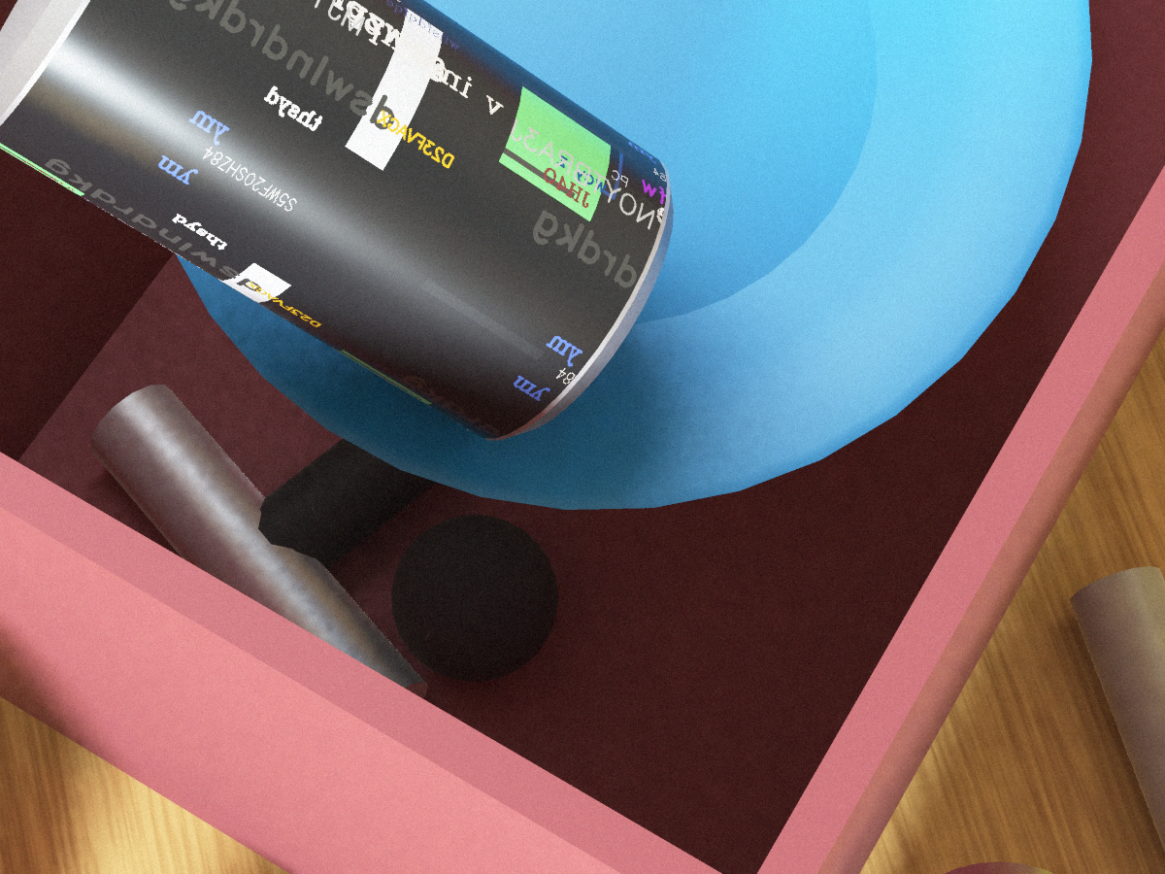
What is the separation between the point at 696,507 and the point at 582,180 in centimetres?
21.0

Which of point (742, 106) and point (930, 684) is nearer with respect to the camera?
point (930, 684)

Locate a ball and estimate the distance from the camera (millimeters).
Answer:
[475, 597], 583 millimeters

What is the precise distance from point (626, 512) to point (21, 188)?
181 millimetres

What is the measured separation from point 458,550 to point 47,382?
131mm

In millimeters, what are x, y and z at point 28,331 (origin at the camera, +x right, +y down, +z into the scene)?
(-144, -27, 612)

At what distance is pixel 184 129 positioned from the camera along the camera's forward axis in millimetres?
412

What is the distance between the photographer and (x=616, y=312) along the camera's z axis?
44.1 cm

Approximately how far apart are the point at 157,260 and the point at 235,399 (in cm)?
4.7

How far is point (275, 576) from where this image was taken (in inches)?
23.71

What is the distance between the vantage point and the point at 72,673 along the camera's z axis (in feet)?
1.702

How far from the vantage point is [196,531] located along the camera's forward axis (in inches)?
23.99

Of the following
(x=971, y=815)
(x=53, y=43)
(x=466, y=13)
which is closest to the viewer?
(x=53, y=43)

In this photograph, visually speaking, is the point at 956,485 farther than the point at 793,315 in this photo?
Yes

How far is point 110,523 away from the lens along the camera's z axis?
0.403m

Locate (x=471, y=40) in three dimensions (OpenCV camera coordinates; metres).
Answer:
(-0.021, -0.075, 0.443)

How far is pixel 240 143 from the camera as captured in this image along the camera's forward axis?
1.360 feet

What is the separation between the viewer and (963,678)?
577mm
